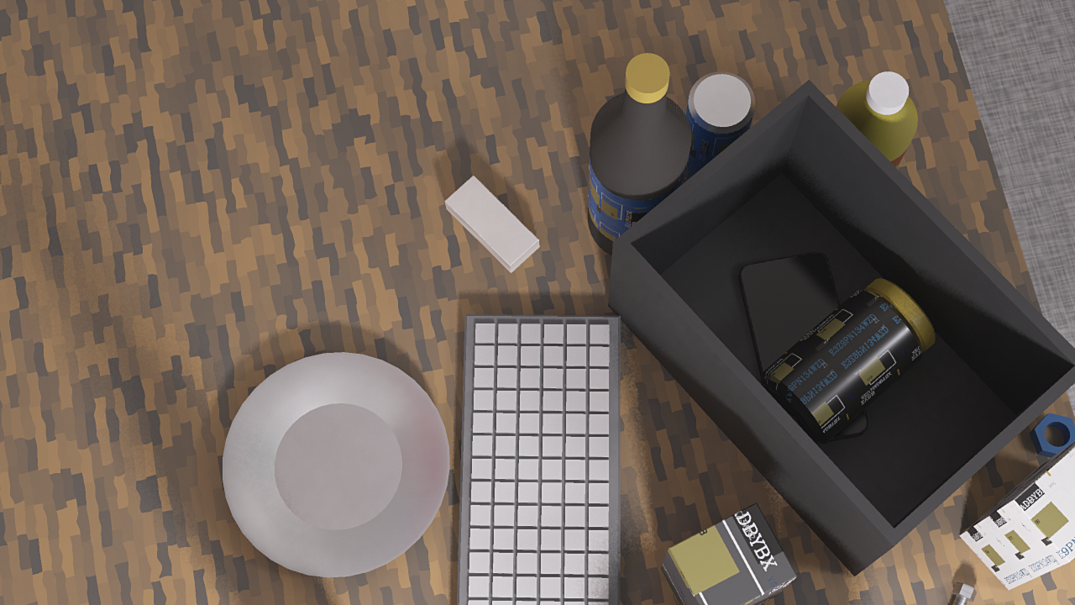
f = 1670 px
The distance separating the bottle at (635, 151) and the can at (716, 116) is roughly 12 centimeters.
Relative to the bottle at (635, 151), the block at (492, 223) is further back by 19 centimeters.
From the camera's viewpoint, the closer of the point at (324, 507) and the point at (1011, 188) is the point at (324, 507).
Along the camera's viewing axis, the point at (535, 462) is 136 centimeters out.
